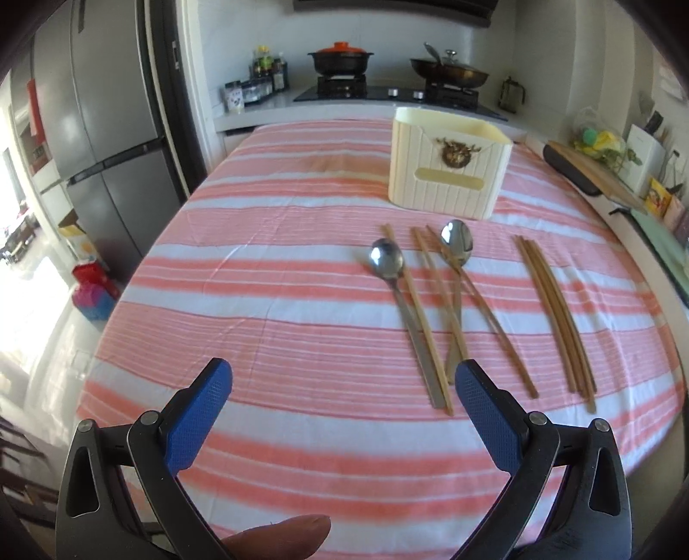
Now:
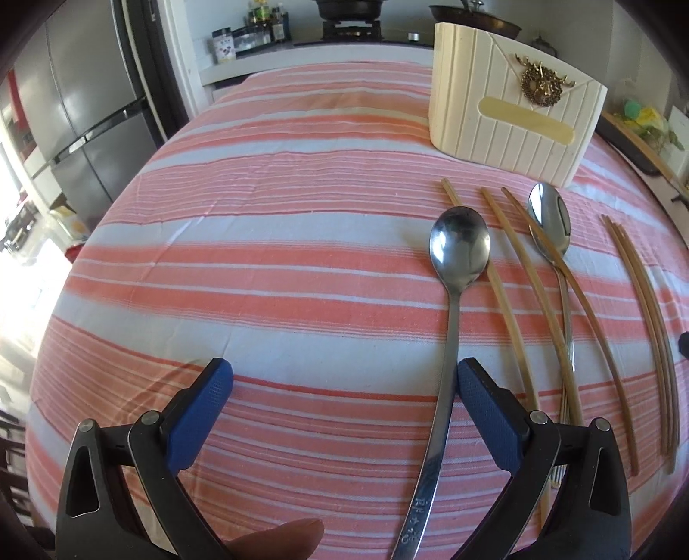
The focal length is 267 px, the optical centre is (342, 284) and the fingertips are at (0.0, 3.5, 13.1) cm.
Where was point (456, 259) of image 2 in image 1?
[385, 265]
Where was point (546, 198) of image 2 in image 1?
[454, 230]
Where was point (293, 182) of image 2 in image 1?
[301, 226]
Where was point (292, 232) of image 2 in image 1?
[302, 254]
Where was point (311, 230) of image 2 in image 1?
[312, 253]
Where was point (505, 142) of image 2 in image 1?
[435, 195]
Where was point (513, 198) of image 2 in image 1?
[431, 231]
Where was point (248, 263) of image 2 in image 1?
[279, 270]
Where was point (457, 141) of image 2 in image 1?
[402, 197]
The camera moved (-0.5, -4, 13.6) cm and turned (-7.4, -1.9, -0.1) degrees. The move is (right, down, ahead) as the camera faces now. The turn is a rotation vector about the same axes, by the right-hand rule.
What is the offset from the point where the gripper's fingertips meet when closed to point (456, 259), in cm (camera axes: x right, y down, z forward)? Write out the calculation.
Same point in image 1: (385, 265)
Lens distortion: too large to triangulate
Depth ~ 12.5 cm
Right of the camera ~ 5.7 cm
Down from the camera ~ -1.3 cm
From the fingertips = (right, down, depth) - fingertips = (5.7, -1.3, 12.5) - (0.0, 3.5, 13.1) = (5.7, -4.8, -0.6) cm
Between the fingers? no
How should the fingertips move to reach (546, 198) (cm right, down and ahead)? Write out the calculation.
Same point in image 1: (454, 230)
Lens distortion: too large to triangulate
Depth ~ 14.3 cm
Right of the camera ~ 14.7 cm
Down from the camera ~ -6.2 cm
From the fingertips = (right, down, depth) - fingertips = (14.7, -6.2, 14.3) - (0.0, 3.5, 13.1) = (14.7, -9.7, 1.2) cm
Between the fingers? no
